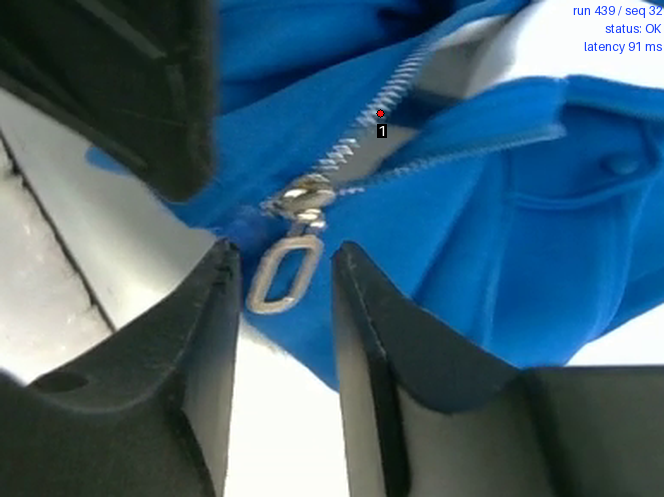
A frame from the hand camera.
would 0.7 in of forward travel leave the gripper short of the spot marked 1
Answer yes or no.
yes
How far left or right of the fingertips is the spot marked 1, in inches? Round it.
1 in to the right
